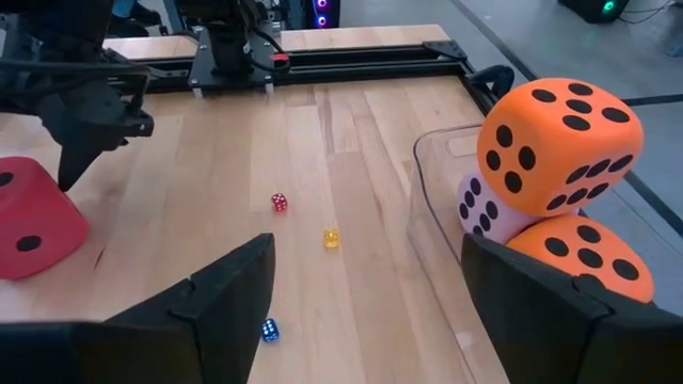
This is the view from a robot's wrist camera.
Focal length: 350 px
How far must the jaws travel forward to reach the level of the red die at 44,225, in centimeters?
17.9cm forward.
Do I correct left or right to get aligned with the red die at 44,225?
left
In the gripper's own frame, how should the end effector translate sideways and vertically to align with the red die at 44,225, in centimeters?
27.6cm left and 8.2cm down.
